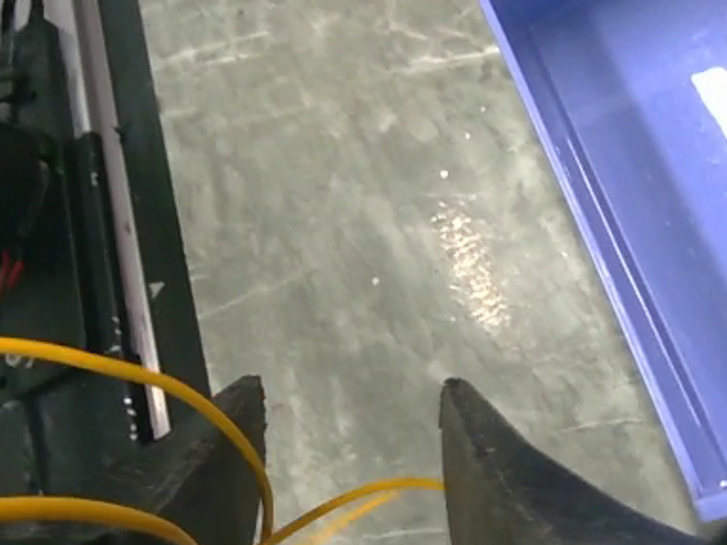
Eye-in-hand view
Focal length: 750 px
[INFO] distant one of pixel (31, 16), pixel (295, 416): pixel (31, 16)
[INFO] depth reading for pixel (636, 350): 0.148 m
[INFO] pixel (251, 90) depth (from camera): 0.324 m
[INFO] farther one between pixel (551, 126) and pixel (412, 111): pixel (412, 111)
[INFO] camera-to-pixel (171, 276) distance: 0.321 m
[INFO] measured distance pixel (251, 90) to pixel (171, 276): 0.087 m
